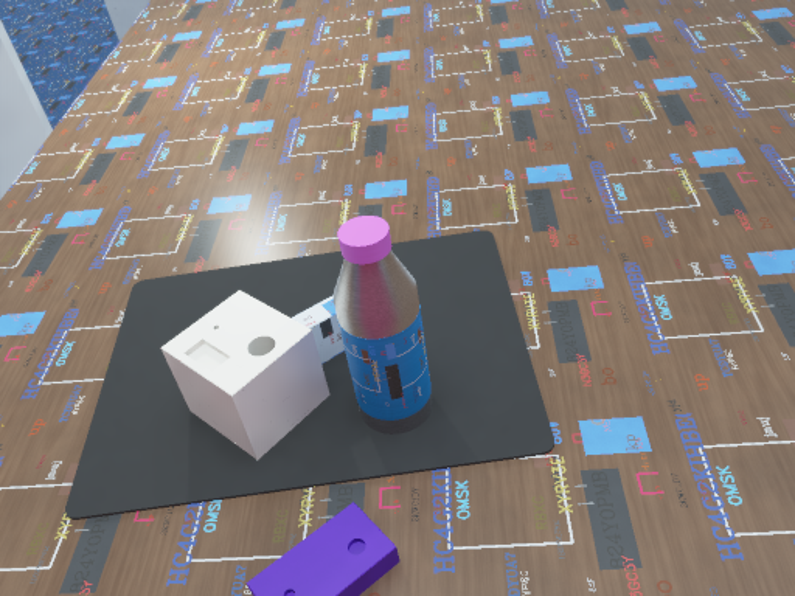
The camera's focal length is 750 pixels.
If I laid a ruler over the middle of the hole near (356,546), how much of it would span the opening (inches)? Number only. 0.4
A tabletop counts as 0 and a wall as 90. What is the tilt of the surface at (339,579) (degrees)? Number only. 1
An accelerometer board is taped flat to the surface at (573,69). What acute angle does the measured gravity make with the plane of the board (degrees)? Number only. 90
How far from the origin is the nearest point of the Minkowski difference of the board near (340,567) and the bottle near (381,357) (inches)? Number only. 2.5
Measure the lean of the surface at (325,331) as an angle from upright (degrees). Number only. 1
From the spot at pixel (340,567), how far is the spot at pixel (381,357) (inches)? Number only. 4.9
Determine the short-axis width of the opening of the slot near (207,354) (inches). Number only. 0.6
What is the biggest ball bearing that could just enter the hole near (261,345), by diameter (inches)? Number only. 0.8
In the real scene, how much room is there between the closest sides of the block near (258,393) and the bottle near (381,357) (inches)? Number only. 1.0
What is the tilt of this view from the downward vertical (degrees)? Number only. 49
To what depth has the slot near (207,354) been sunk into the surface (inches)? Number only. 0.2
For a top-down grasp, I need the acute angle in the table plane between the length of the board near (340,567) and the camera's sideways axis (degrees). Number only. 39
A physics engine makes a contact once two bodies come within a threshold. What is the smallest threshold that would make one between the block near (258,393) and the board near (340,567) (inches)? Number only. 3.2
